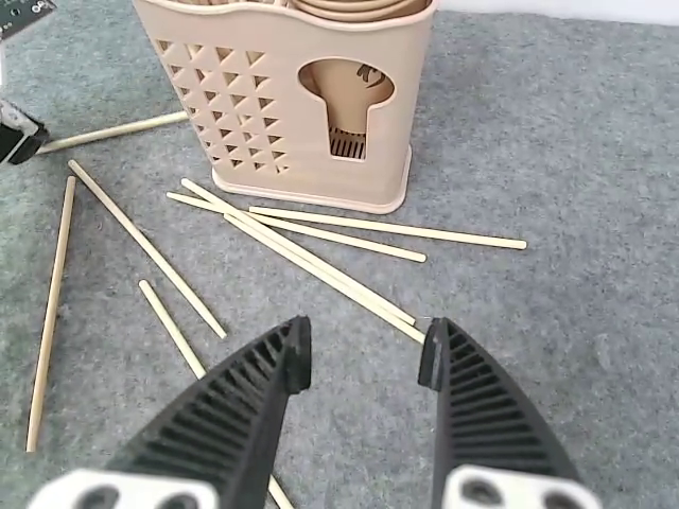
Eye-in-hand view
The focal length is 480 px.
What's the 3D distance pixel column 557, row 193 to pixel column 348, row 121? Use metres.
0.17m
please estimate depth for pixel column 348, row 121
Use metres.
The camera is 0.28m from pixel column 348, row 121.
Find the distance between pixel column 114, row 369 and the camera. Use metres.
That's 0.30m.
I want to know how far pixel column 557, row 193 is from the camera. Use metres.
Around 0.35m.
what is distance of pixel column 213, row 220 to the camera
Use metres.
Pixel column 213, row 220 sits about 0.34m away.
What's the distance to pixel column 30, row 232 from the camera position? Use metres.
Depth: 0.34m.
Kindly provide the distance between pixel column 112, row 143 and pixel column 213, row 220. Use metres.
It comes to 0.11m.
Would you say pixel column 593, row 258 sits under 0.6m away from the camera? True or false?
true
